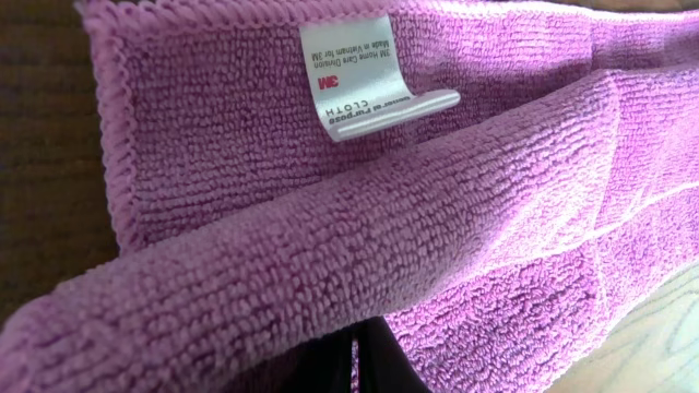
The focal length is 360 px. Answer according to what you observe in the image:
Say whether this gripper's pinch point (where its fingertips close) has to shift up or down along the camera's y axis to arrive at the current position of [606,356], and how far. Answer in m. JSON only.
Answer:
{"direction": "down", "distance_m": 0.062}

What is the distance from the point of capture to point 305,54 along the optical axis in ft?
0.248

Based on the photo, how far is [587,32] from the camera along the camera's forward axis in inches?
4.93

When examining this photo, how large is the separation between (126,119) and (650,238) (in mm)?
222

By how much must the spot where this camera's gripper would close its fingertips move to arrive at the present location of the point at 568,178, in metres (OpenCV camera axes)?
(0.069, -0.040, 0.015)

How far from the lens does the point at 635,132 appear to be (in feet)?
0.435

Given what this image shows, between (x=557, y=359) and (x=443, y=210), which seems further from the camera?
(x=557, y=359)

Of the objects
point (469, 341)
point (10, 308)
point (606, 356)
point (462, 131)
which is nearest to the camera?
point (10, 308)

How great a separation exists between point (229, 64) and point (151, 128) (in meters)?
0.019

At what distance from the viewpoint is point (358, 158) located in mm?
88

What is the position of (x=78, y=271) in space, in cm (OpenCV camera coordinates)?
(-5.0, 1.4, 6.4)

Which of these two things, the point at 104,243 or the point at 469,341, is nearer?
the point at 104,243

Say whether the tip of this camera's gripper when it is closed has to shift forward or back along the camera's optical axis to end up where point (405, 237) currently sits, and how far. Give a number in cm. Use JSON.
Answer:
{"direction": "back", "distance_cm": 1.8}

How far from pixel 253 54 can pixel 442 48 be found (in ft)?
0.168

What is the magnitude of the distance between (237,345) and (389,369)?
2.7 cm

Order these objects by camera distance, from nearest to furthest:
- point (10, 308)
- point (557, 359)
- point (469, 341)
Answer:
point (10, 308)
point (469, 341)
point (557, 359)

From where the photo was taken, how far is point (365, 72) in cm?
8.3

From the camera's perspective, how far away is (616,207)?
14.6 cm

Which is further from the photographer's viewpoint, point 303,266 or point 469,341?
point 469,341

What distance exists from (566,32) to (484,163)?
0.220 ft

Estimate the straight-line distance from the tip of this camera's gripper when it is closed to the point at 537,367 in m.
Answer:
0.096

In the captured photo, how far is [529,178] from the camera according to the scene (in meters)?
0.097

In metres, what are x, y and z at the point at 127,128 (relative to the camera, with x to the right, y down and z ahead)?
(-0.040, -0.012, 0.062)

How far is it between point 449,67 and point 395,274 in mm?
59

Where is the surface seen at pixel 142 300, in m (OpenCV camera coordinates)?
(-0.035, 0.017, 0.059)

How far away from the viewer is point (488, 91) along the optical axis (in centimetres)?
10.7

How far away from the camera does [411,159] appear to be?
8.8 centimetres
